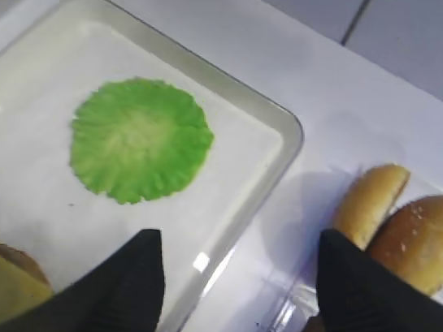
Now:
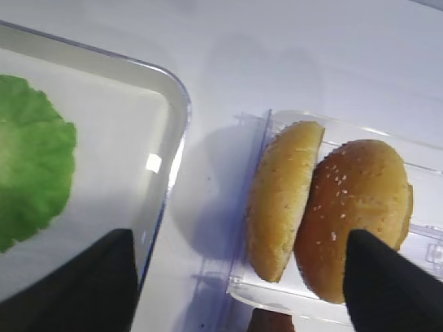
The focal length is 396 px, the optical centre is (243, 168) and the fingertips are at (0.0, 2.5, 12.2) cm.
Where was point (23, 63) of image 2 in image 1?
[197, 87]
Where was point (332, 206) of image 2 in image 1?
[406, 226]
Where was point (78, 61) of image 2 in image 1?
[233, 94]
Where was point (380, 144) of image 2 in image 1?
out of view
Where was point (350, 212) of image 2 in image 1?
[422, 230]
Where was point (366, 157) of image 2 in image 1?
[442, 201]
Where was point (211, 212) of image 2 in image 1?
[291, 232]
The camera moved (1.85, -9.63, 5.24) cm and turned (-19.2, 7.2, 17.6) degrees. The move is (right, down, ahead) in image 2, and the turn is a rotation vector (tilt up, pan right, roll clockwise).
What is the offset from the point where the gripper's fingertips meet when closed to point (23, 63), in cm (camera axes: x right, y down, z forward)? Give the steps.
Match in image 1: (197, 87)
Lens distortion: small
With the camera's turn undone = (197, 87) rotated by (19.2, -7.2, -17.6) degrees = (87, -40)
Disparity in y = -40 - 63 = -103 px
Pixels from centre = -40 - 168 = -208 px
Depth = (focal length × move down - pixels from centre × move ahead) / disparity = (396 × (-9.63) - (-208) × 5.24) / (-103) = (-3813.48 - (-1089.92)) / (-103) = -2723.56 / (-103) = 26.4 cm
Right of the camera ≈ -14.5 cm
Down from the camera ≈ -6.9 cm
From the fingertips = (right, down, depth) - fingertips = (-14.5, -6.9, 26.4) - (0.0, 2.5, 12.2) = (-14.5, -9.4, 14.2) cm
Would the fingertips close on that exact spot? no
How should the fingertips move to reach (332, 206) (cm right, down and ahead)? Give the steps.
Match in image 1: (406, 226)
Lens distortion: small
With the camera's turn undone = (406, 226) rotated by (19.2, -7.2, -17.6) degrees = (344, 50)
Disparity in y = 50 - 206 = -156 px
Pixels from centre = 50 - 168 = -118 px
Depth = (focal length × move down - pixels from centre × move ahead) / disparity = (396 × (-9.63) - (-118) × 5.24) / (-156) = (-3813.48 - (-618.32)) / (-156) = -3195.16 / (-156) = 20.5 cm
Right of the camera = (x - centre x) × depth / focal length = (332 - 243) × 20.5 / 396 = 4.6 cm
Down from the camera = (y - centre y) × depth / focal length = (206 - 168) × 20.5 / 396 = 2.0 cm
From the fingertips = (right, down, depth) - fingertips = (4.6, 2.0, 20.5) - (0.0, 2.5, 12.2) = (4.6, -0.5, 8.3) cm
Would the fingertips close on that exact spot? no
